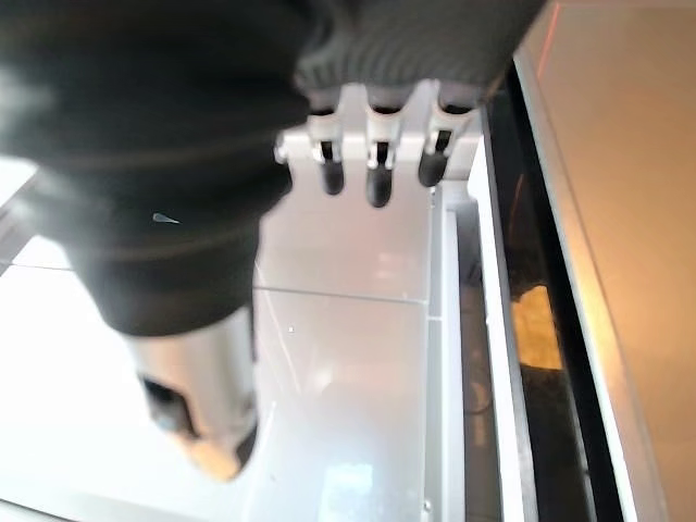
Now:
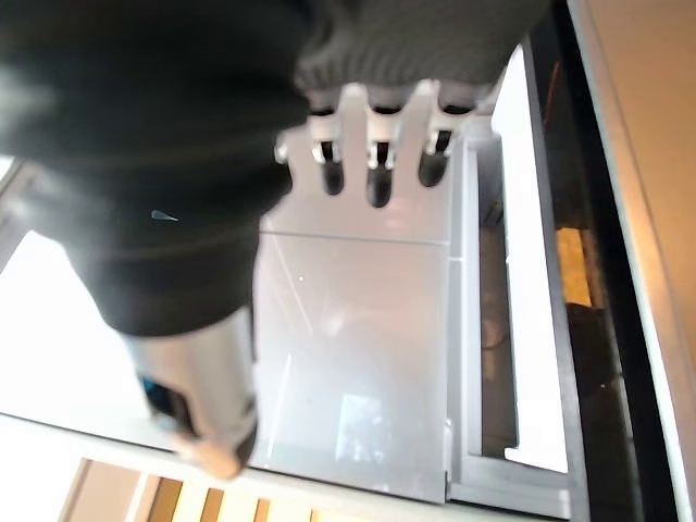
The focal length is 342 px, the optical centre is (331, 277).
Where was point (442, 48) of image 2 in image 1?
on the gripper
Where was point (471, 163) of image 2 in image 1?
[450, 224]
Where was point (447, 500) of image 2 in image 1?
out of view
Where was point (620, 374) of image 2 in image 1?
[585, 471]
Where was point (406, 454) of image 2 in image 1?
out of view
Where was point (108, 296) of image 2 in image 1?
on the gripper
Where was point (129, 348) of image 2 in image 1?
on the gripper
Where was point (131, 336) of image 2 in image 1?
on the gripper
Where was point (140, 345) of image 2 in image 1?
on the gripper
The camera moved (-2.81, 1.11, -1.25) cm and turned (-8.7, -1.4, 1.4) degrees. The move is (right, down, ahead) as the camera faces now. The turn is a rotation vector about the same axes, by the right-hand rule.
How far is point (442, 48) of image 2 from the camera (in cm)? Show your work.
Same point in image 1: it moves with the camera, so can't triangulate
Depth ≈ 7.0 cm
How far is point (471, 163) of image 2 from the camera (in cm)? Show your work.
Same point in image 1: (450, 224)
Lens distortion: small
Corrected for the turn = (450, 224) rotated by (8.7, 1.4, -1.4) degrees = (462, 165)
Parallax in x = 462 − 471 = -9 px, too small to triangulate
Depth ≈ 80.1 cm
